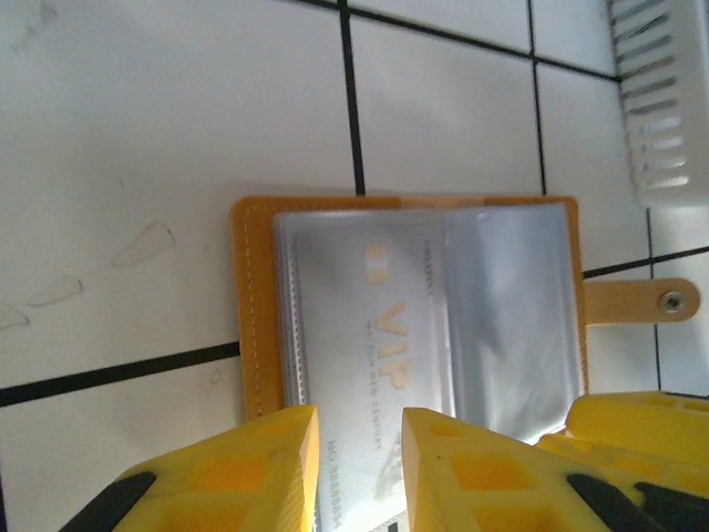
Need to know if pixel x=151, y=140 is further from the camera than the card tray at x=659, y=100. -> no
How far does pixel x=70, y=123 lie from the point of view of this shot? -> 3.9 inches
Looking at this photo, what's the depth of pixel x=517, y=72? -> 7.3 inches
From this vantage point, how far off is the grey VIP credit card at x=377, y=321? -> 5.2 inches
